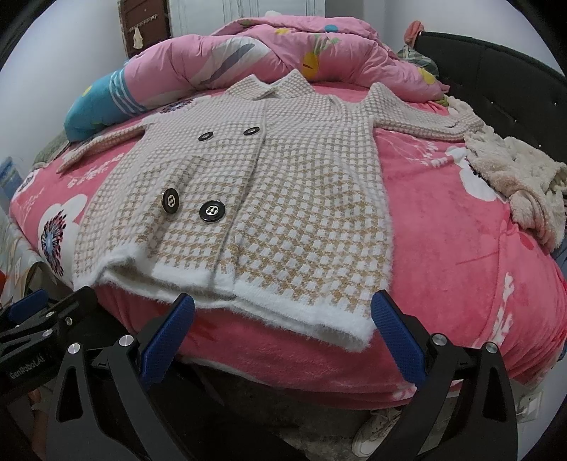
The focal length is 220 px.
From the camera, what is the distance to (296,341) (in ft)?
0.523

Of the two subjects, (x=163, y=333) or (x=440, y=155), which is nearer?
(x=163, y=333)

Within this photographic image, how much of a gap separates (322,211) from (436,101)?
0.790 meters

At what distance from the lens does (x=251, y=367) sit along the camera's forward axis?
17.4 cm

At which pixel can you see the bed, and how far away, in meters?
(443,248), 0.184 meters

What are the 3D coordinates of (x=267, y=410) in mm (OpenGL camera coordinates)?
(-39, -498, -471)

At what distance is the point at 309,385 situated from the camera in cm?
16.7

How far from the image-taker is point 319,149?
267mm

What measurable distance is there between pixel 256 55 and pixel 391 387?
86.7 cm

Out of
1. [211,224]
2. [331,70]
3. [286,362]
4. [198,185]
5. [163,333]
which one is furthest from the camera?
[331,70]

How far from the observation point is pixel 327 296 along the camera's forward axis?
149 millimetres

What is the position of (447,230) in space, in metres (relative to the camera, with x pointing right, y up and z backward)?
(0.193, 0.005, -0.199)

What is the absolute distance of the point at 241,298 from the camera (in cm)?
16.5

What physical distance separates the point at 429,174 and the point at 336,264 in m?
0.241

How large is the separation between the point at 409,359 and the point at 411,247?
0.506 ft

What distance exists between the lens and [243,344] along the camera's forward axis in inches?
6.56

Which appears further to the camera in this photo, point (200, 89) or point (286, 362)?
point (200, 89)

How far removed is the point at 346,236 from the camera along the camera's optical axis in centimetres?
19.1
